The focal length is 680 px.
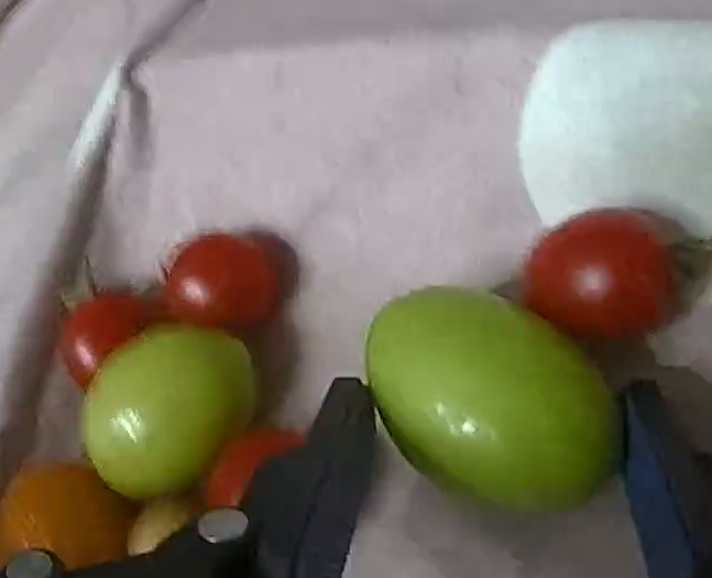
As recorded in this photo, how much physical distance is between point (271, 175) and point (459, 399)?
93 millimetres

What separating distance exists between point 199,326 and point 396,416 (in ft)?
0.197

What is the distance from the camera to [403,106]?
0.150m

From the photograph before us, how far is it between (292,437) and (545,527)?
0.054 m

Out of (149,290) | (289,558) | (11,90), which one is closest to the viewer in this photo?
(289,558)

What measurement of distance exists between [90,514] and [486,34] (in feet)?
0.453

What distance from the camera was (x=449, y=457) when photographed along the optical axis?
0.347 feet

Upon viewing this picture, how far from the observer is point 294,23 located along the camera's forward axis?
7.14 inches

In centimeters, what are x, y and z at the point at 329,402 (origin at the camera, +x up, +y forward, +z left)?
(-1.9, 11.4, 0.5)

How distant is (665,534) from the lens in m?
0.082

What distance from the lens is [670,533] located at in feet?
0.261

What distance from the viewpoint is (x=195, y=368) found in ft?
0.475

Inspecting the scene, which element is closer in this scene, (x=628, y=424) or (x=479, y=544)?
(x=628, y=424)

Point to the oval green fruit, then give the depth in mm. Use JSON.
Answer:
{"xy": [493, 396], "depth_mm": 102}

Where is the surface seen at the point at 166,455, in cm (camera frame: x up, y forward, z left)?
(-3.6, 14.2, 4.3)

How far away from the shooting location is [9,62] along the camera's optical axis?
0.320 meters

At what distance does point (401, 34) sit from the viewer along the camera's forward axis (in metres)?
0.149

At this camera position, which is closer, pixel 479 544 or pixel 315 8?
pixel 479 544
